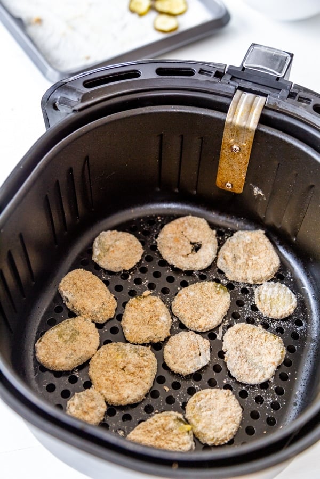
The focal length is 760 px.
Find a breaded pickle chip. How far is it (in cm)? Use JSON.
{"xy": [122, 372], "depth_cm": 53.3}
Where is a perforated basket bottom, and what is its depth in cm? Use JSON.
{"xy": [215, 374], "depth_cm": 54.8}
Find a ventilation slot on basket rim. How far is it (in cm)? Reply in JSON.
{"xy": [111, 79], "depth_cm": 56.0}
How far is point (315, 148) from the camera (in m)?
0.547
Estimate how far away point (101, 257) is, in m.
0.591
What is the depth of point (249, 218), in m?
0.618
